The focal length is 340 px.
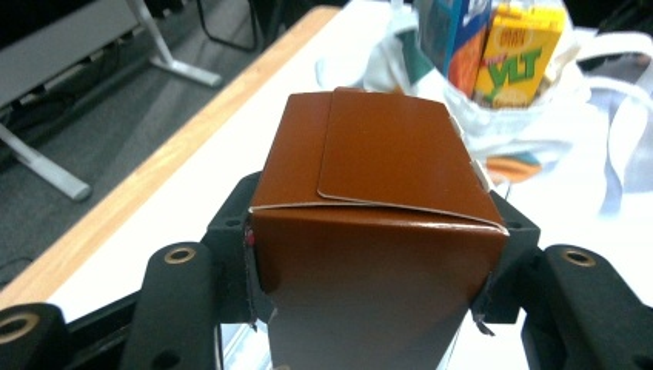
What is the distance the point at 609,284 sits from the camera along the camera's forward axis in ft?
0.21

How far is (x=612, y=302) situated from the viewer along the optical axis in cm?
5.8

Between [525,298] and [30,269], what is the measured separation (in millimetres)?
477

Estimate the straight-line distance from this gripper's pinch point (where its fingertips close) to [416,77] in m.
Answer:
0.23

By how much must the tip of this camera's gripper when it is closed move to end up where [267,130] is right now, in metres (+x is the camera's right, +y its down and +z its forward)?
(-0.086, -0.079, 0.319)

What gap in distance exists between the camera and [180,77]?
168.8 centimetres

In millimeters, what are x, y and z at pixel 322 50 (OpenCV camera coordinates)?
(-6, -216, 533)

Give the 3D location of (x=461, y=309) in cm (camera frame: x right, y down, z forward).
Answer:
(3.4, 3.1, 8.4)

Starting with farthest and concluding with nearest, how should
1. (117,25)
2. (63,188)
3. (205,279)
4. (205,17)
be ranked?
(205,17)
(117,25)
(63,188)
(205,279)

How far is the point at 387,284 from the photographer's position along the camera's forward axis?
3.16 inches

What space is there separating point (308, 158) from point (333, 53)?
0.31 metres

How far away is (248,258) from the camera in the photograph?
0.08 metres

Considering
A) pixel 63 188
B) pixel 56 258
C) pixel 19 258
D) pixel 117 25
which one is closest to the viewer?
pixel 56 258

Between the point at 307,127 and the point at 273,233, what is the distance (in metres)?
0.04

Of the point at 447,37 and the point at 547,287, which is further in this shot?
the point at 447,37

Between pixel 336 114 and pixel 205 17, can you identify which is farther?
pixel 205 17

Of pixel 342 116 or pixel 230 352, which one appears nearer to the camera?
pixel 342 116

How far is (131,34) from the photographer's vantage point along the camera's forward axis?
6.406 feet

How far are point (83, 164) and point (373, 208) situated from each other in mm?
1655

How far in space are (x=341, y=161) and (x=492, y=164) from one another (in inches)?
11.65

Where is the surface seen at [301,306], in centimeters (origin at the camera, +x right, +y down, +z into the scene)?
(-0.7, 3.1, 8.6)

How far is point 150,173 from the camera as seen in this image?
0.44 m

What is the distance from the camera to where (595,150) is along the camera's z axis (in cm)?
35.4

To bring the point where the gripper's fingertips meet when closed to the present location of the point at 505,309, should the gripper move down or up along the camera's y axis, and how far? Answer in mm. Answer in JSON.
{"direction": "down", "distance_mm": 23}

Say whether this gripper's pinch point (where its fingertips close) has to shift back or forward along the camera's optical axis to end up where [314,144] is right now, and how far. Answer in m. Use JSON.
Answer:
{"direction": "back", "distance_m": 0.020}

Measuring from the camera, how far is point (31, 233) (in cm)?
118.2
